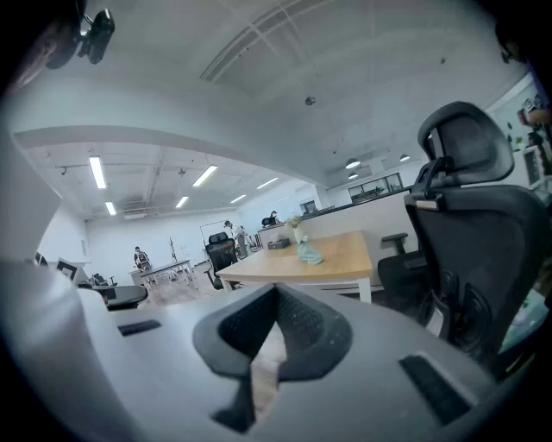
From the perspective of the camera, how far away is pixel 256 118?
7.350ft

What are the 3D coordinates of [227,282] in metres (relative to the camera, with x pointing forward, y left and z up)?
(1.077, 0.449, -0.601)

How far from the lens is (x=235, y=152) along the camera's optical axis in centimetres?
169.0

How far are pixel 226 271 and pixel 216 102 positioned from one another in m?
2.299

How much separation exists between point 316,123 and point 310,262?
4.062 metres

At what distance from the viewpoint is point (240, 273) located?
36.56 inches

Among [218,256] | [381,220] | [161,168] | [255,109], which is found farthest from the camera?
[161,168]

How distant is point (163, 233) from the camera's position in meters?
4.671

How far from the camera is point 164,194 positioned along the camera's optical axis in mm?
4420

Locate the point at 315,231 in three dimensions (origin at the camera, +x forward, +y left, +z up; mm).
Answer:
(1353, -421, -154)

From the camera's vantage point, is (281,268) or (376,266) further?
(376,266)

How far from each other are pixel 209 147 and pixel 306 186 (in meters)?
4.510

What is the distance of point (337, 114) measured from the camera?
2.919m

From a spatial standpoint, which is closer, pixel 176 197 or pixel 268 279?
pixel 268 279

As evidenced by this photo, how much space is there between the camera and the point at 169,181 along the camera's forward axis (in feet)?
12.235

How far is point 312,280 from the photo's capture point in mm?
597

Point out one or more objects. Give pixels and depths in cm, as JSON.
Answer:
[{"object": "pouch", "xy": [308, 253], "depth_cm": 72.1}]

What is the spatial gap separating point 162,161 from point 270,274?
3943 millimetres
